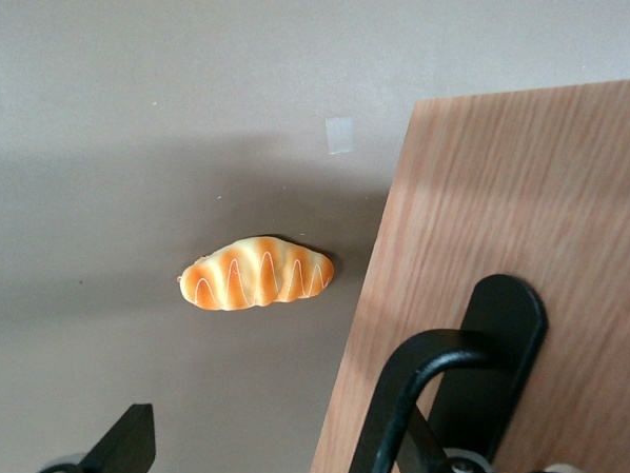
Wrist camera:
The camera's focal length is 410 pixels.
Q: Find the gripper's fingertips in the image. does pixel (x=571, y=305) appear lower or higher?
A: In the image, pixel (x=571, y=305) appears higher than the gripper's fingertips.
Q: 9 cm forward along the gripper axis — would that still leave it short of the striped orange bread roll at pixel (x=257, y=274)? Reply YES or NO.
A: YES
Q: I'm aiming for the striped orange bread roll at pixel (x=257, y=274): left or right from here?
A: It's left for the striped orange bread roll at pixel (x=257, y=274).
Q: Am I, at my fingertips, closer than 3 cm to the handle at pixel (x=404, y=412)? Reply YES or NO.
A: NO
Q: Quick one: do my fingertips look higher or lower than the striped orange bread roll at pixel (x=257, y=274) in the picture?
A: In the picture, the fingertips appear lower than the striped orange bread roll at pixel (x=257, y=274).
